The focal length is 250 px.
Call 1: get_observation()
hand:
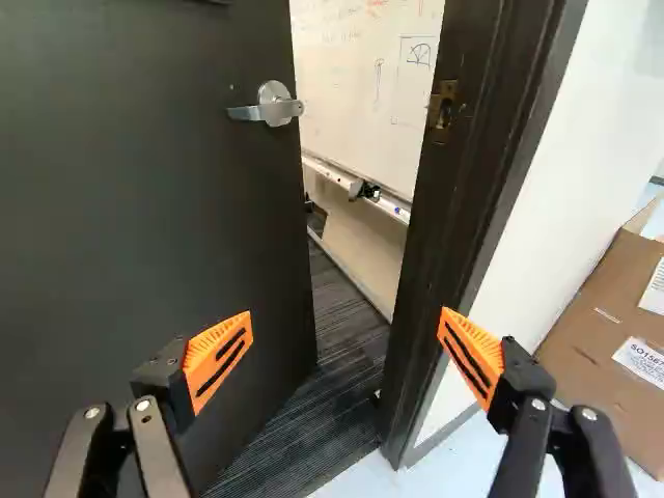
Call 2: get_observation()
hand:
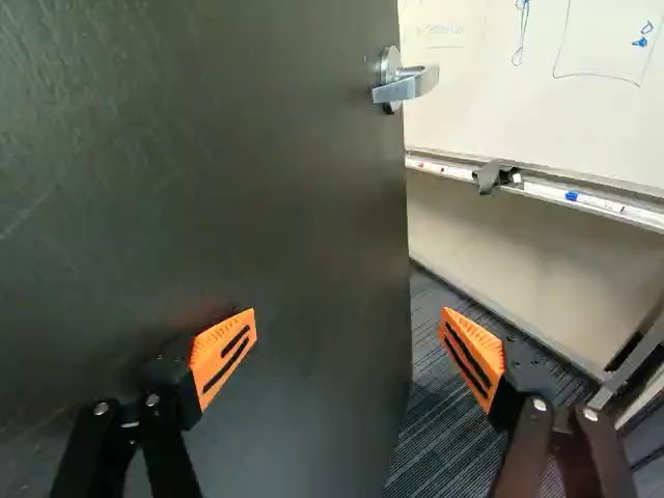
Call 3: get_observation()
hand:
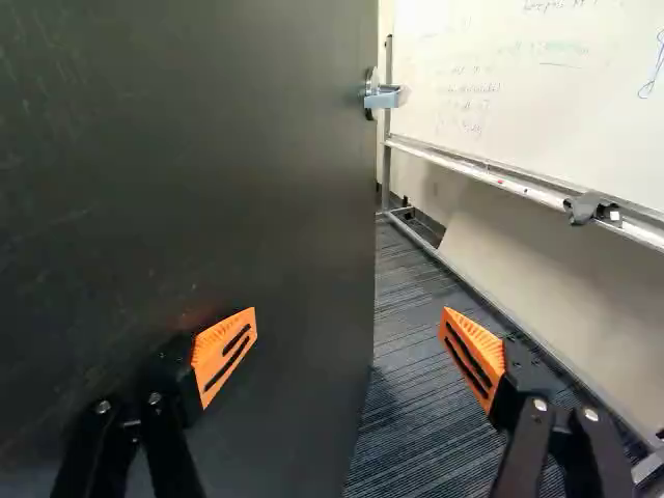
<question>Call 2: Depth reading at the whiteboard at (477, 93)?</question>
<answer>0.733m</answer>
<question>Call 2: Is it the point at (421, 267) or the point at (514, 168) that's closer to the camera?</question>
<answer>The point at (514, 168)</answer>
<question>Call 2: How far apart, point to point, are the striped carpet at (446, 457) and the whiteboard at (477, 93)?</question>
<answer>1.131m</answer>
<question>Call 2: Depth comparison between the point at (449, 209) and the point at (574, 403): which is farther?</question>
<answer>The point at (449, 209)</answer>
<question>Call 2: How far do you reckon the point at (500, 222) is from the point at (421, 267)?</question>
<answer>0.593m</answer>
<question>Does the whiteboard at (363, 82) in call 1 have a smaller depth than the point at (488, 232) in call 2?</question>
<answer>Yes</answer>
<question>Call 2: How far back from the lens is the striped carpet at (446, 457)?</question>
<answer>0.771m</answer>
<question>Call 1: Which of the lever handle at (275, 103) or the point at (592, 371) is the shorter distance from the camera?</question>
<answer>The lever handle at (275, 103)</answer>
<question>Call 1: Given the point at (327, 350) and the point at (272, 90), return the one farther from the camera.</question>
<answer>The point at (327, 350)</answer>
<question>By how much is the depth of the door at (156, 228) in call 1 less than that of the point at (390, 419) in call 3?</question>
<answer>0.479m</answer>
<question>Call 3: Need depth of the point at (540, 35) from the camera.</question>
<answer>0.736m</answer>
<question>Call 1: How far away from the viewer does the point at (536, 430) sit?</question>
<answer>0.092m</answer>
